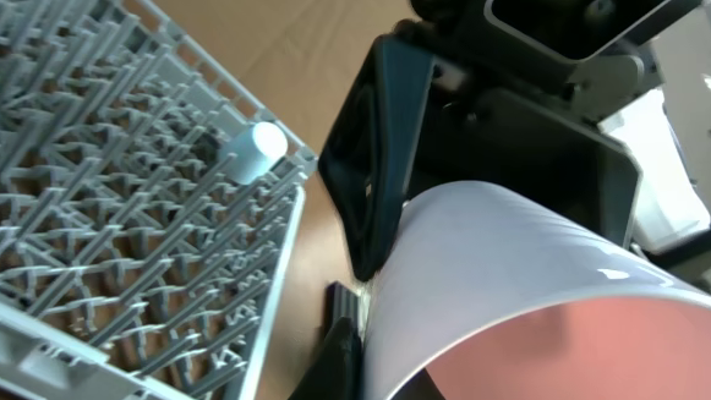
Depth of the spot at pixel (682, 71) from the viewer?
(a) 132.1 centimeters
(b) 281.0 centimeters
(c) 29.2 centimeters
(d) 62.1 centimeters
(b) 281.0 centimeters
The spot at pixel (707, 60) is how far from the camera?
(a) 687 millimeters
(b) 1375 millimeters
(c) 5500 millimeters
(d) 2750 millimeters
(d) 2750 millimeters
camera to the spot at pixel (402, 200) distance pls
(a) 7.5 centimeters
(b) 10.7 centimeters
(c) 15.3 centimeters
(b) 10.7 centimeters
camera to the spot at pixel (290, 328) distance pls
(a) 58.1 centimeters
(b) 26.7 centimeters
(a) 58.1 centimeters
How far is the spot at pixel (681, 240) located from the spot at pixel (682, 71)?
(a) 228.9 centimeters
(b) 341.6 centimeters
(b) 341.6 centimeters
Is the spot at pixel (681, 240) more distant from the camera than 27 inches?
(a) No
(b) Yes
(a) No
